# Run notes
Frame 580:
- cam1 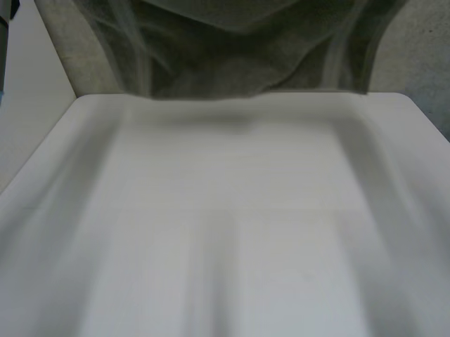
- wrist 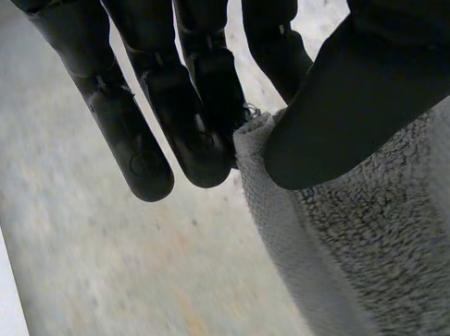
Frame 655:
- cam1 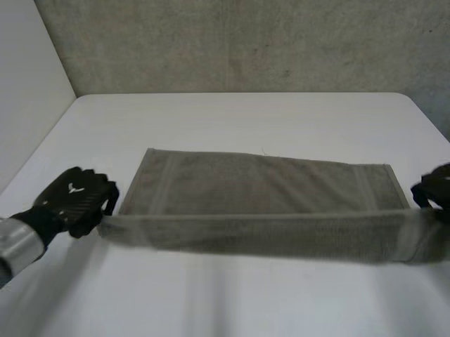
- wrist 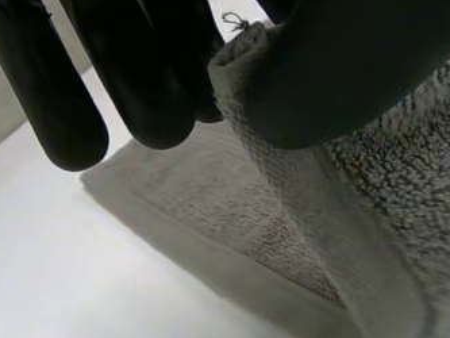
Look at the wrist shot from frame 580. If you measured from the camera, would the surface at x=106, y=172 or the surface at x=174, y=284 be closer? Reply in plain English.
The surface at x=174, y=284, it seems.
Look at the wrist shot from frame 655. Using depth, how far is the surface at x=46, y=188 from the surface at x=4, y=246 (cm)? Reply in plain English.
The distance is about 7.2 centimeters.
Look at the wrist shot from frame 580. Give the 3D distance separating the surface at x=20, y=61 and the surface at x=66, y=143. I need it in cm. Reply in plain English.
Roughly 26.9 centimeters in a straight line.
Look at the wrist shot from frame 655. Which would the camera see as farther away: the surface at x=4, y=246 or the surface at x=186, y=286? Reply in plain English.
I'd go with the surface at x=4, y=246.
